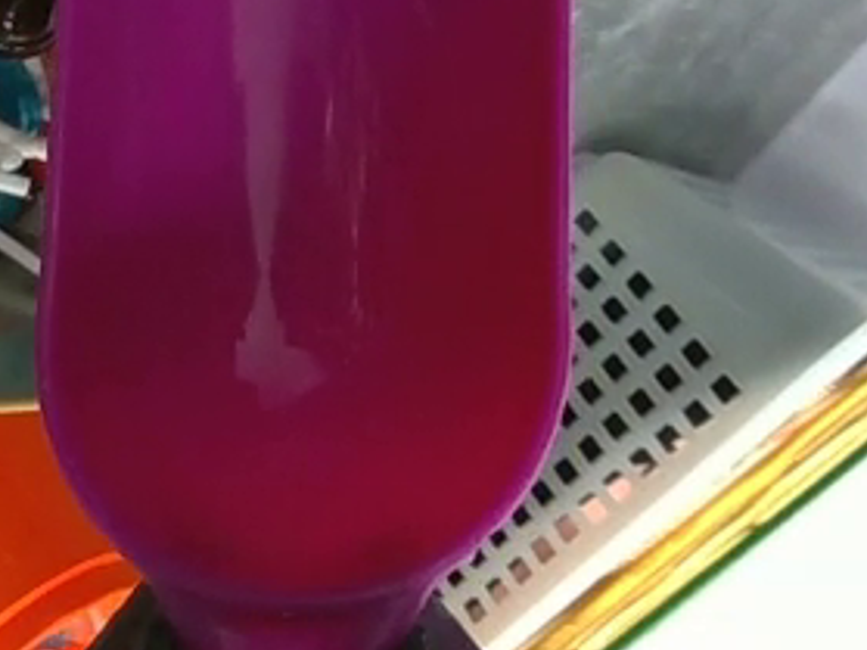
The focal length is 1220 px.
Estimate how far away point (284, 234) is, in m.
0.119
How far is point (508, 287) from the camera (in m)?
0.120
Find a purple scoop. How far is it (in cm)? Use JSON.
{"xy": [302, 303], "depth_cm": 11.8}
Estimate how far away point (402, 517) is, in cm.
11.6
